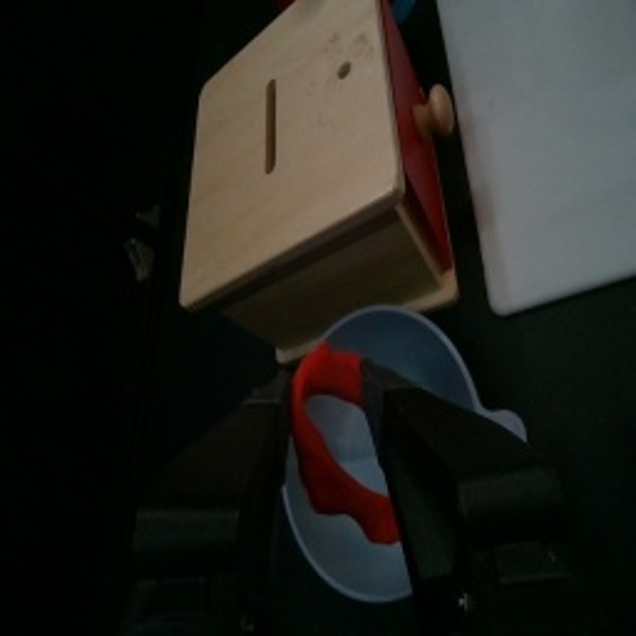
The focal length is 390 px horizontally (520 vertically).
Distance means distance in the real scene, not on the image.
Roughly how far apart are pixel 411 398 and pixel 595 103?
0.25 metres

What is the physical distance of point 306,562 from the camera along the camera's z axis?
287 millimetres

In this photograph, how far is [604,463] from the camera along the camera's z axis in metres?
0.21

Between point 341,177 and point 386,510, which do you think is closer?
point 386,510

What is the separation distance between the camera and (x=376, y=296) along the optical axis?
275 mm

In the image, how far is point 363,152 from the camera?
0.20m

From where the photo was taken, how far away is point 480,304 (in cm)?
26.8

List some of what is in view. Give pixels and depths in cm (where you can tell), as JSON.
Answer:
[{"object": "red dough strip", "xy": [304, 431]}, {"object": "blue-grey bowl", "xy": [443, 373], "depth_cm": 23.7}]

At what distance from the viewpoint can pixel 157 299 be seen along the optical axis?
488 mm

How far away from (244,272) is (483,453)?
0.578 ft

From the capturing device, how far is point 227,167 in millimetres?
271

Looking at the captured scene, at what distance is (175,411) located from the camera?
417mm

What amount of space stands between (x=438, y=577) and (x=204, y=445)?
0.209 ft

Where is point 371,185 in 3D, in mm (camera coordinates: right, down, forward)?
(27, -50, 195)

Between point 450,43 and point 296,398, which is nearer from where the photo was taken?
point 296,398

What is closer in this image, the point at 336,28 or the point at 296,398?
the point at 296,398

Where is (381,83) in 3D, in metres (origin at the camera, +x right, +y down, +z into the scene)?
(0.035, -0.096, 0.210)

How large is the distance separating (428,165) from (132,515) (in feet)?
1.26
